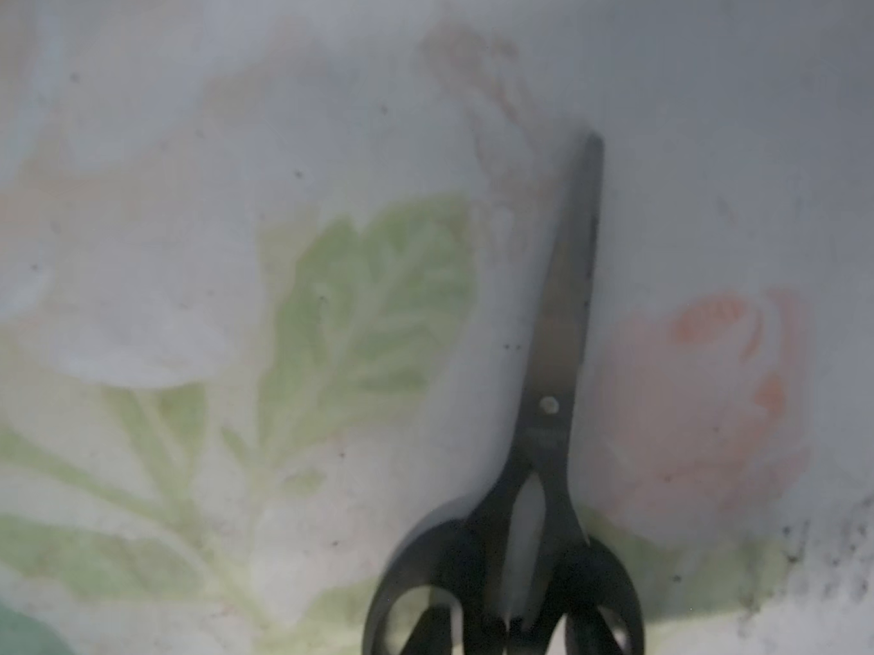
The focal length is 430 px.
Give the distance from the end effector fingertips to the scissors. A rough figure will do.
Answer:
About 1 inch.
